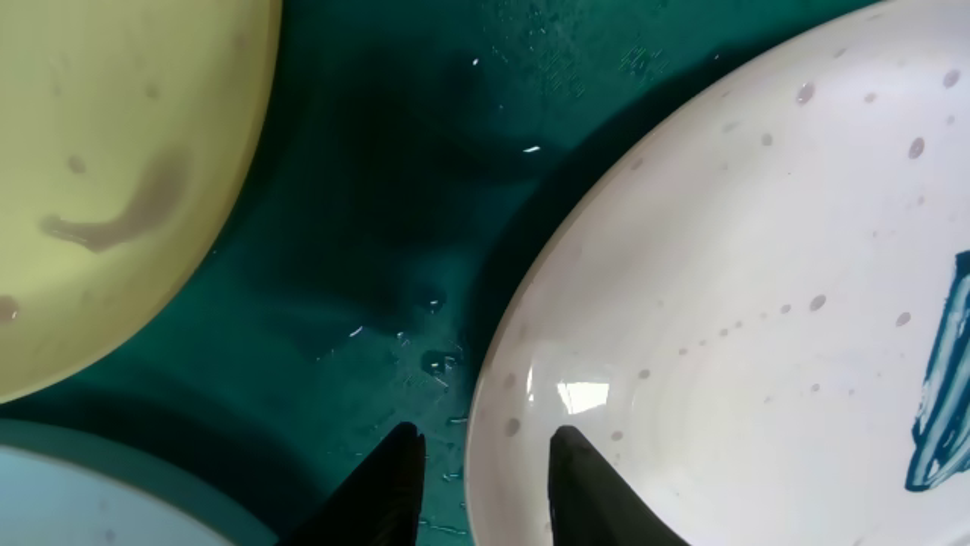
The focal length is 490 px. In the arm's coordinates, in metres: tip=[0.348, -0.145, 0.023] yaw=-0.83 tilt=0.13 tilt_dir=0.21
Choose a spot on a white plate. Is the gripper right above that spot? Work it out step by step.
White plate: pixel (719, 328)
Where the gripper would land: (476, 390)
Gap right in the image: about 0.058 m
Gap up in the image: about 0.013 m
Image right, in the arm's axes = (cos(yaw), sin(yaw)) = (cos(-0.83), sin(-0.83)) = (0.675, -0.738)
Image up, in the arm's axes = (-sin(yaw), cos(yaw)) = (0.738, 0.675)
Move = gap right * image right + gap up * image up = 0.058 * (0.675, -0.738) + 0.013 * (0.738, 0.675) = (0.049, -0.034) m
Target = tip + move = (0.348, -0.145) + (0.049, -0.034) = (0.397, -0.179) m
Length of the move = sqrt(0.049^2 + (-0.034)^2) = 0.060 m
Lined up (within 0.02 m)? 0.060 >= 0.02, so no
